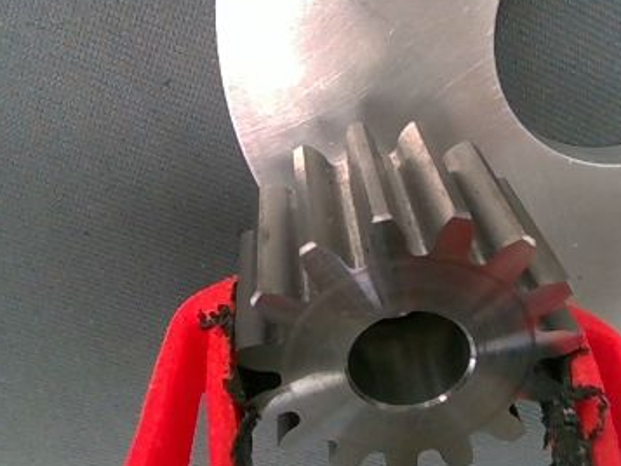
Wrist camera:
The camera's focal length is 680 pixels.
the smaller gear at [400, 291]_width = 4 centimeters
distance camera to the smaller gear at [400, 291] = 8 centimeters
